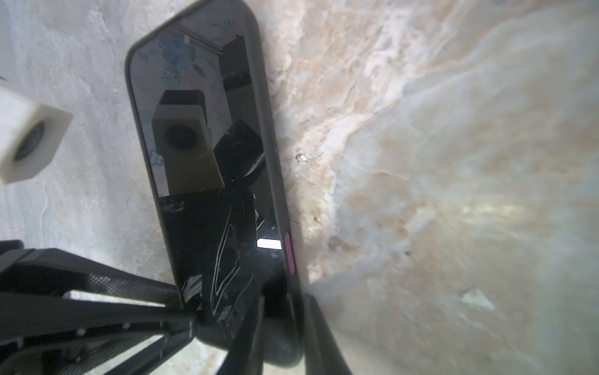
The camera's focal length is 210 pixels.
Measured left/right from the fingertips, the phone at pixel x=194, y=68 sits 1.4 inches left.
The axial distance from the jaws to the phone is 1.5 inches.
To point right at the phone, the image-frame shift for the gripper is up.
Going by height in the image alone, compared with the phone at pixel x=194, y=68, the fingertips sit lower.
